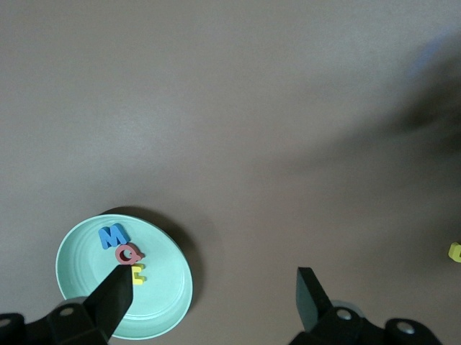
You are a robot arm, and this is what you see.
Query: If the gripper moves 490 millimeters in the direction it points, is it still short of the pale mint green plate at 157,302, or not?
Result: No.
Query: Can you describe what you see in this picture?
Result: A round mint-coloured plate holding blue, red-pink and yellow letters sits on a plain grey-brown surface, with two black gripper fingers at the bottom, a bit of something yellow at the right edge and a dark blur at the upper right.
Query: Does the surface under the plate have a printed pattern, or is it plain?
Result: It looks plain, with no printed pattern.
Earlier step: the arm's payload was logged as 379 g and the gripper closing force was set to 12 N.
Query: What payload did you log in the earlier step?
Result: 379 g
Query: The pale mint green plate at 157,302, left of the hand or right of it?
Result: Left.
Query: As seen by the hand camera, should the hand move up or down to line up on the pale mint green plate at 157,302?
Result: Down.
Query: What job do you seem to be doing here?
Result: I seem to be gathering colourful letters onto a plate.
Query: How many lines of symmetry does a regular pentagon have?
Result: A regular pentagon has five lines of symmetry.
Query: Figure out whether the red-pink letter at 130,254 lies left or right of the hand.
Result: Left.
